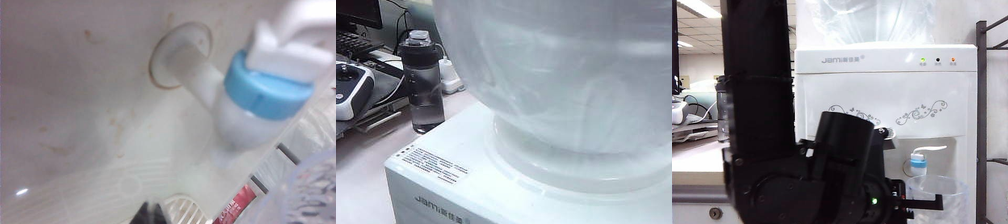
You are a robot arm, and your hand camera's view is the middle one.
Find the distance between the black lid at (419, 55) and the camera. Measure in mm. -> 696 mm.
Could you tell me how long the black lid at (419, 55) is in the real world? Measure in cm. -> It measures roughly 7.5 cm.
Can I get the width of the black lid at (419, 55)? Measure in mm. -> 42 mm
